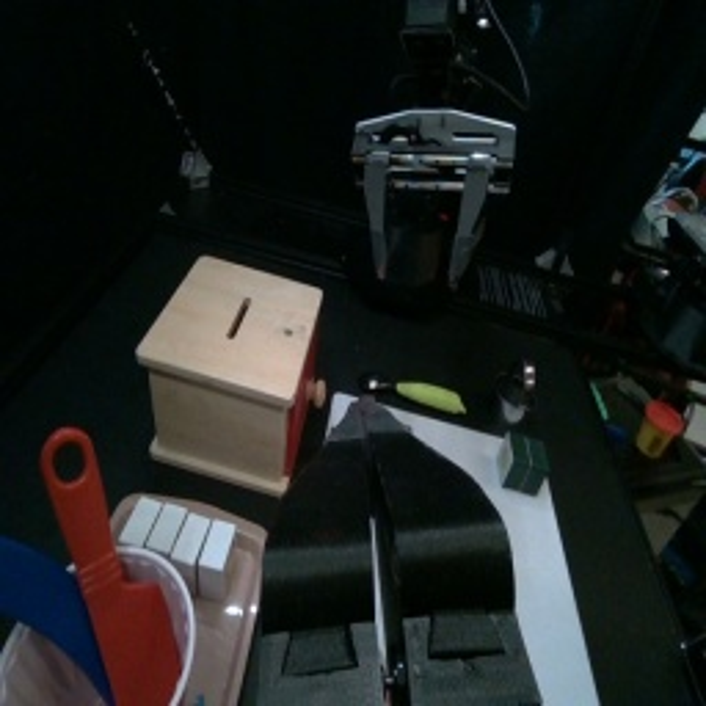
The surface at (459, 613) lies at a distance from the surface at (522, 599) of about 1 centimetre.
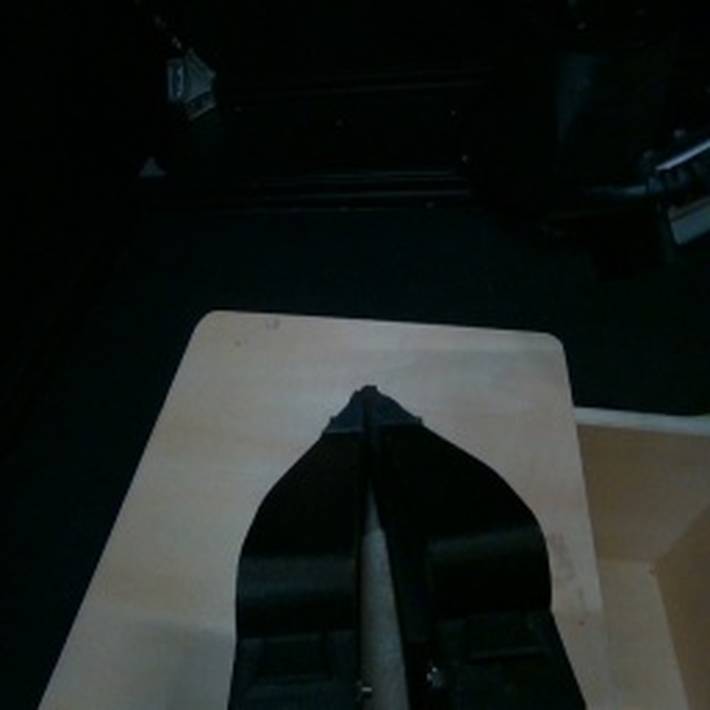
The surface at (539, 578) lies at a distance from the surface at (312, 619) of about 4 centimetres.
